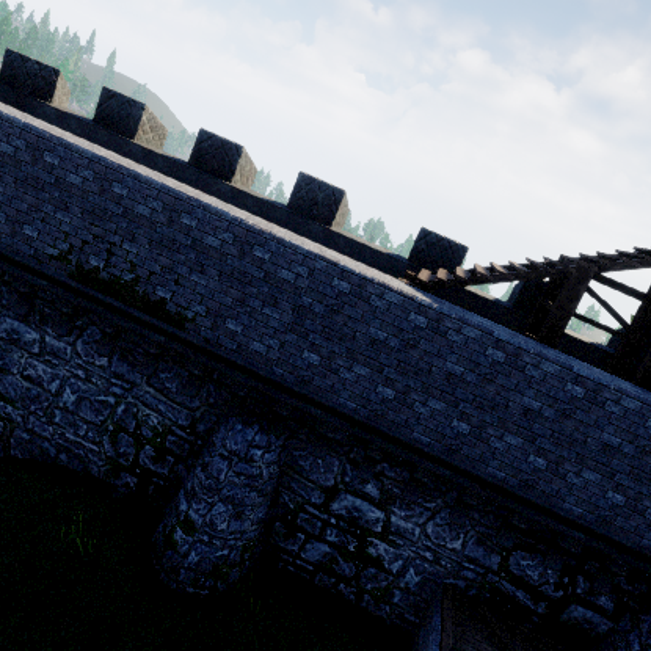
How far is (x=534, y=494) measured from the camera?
9.05 meters

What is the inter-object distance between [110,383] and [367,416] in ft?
18.4

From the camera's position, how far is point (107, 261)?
10.2 metres

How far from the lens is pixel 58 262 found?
10.5 m

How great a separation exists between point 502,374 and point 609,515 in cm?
321

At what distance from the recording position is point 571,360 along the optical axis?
8.92 meters

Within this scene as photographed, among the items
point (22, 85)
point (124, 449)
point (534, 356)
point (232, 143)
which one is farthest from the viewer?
point (22, 85)

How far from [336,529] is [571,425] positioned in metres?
5.22

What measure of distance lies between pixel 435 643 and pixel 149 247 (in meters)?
8.91

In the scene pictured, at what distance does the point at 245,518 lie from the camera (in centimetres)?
1018

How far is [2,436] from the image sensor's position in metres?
12.4

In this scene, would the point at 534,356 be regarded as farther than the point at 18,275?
No

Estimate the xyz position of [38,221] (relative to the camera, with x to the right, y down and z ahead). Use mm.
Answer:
(-5510, -2063, 10447)

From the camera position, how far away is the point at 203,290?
32.3ft

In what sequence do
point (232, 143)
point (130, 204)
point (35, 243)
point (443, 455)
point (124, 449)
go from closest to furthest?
point (443, 455) → point (130, 204) → point (35, 243) → point (124, 449) → point (232, 143)

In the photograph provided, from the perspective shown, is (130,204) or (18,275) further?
(18,275)

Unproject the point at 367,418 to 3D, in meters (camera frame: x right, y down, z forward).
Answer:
(0.85, 1.71, 9.55)

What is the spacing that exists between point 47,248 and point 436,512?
927 cm

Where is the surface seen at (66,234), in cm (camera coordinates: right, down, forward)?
(-494, -181, 1035)

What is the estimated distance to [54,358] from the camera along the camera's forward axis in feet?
38.1

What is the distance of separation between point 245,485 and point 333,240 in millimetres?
6264

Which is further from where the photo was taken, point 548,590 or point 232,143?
point 232,143

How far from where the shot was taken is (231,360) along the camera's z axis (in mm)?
9951
